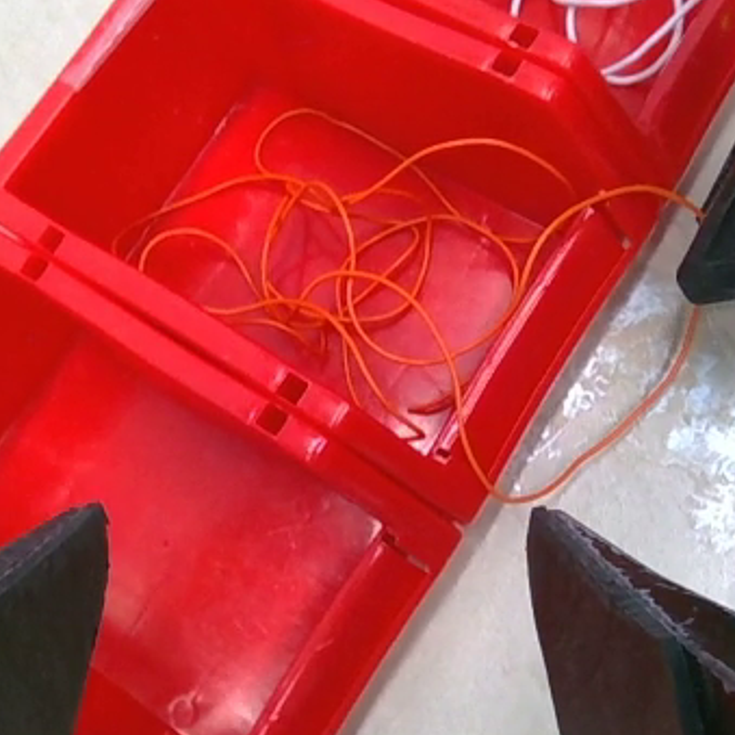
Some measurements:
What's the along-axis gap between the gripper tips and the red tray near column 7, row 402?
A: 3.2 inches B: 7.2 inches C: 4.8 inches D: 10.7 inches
C
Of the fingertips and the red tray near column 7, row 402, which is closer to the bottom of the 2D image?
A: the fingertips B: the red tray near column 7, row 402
A
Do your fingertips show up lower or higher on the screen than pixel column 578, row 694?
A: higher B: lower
A
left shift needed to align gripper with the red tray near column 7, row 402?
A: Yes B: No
A
